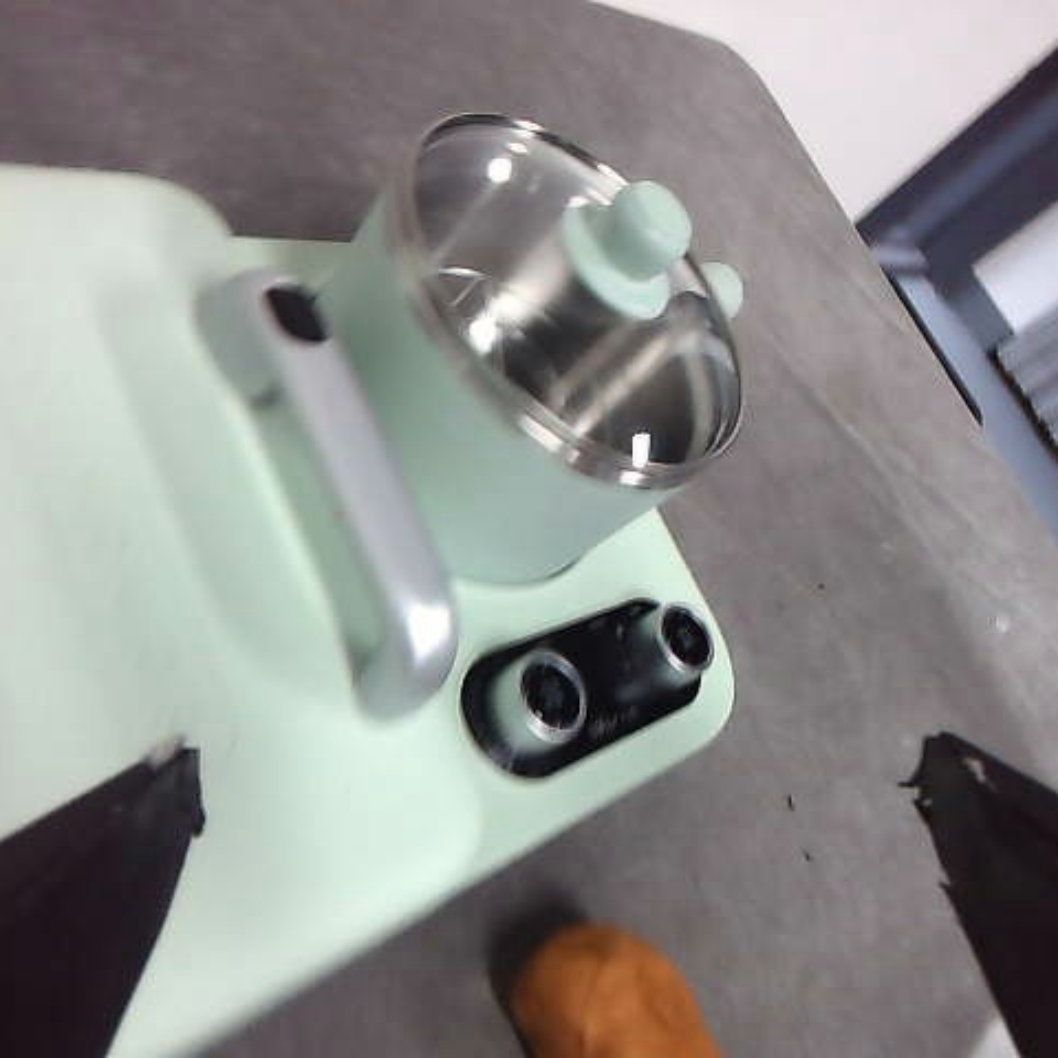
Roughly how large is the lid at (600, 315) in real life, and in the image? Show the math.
Actual span ≈ 15.7 cm
Endpoints: (424, 139), (728, 443)
Span in the image = √((728 - 424)² + (443 - 139)²) = 430 px
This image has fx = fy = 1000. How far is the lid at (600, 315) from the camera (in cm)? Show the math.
Distance from the camera = focal length · actual span / span in the image = 1000 · 15.7 / 430 = 36.5 cm
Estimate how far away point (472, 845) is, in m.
0.298
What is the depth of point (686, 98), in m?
0.888
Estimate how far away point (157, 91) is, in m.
0.495
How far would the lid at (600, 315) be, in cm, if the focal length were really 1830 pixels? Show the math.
Distance from the camera = focal length · actual span / span in the image = 1830 · 15.7 / 430 = 66.8 cm
